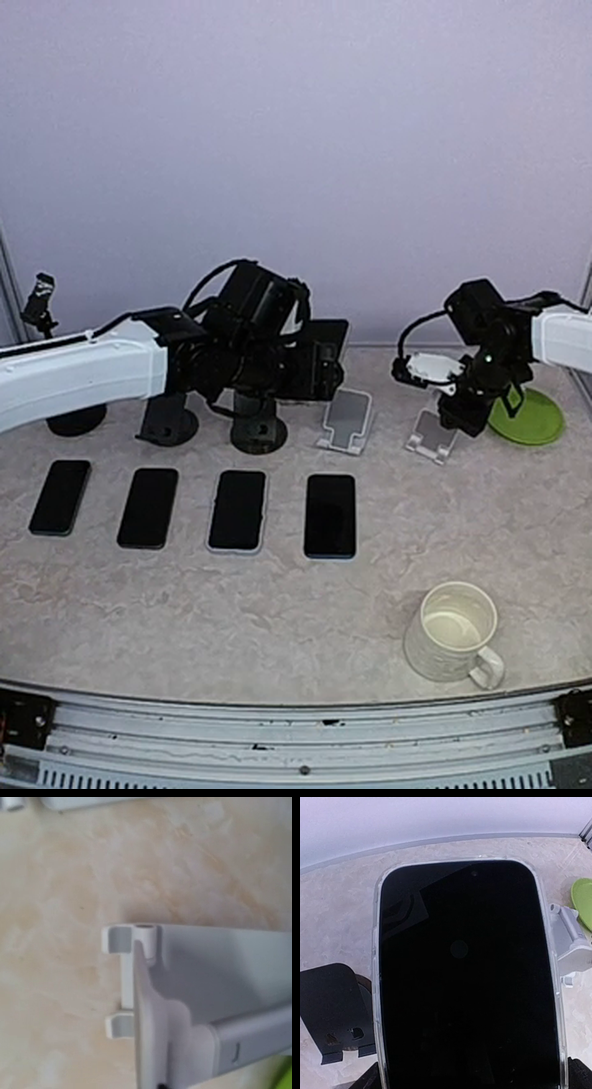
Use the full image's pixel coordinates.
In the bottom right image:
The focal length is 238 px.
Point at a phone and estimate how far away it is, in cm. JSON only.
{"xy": [468, 985], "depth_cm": 8.7}
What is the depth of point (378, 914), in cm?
9.0
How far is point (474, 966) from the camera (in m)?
0.089
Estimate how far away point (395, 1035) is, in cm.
8.2
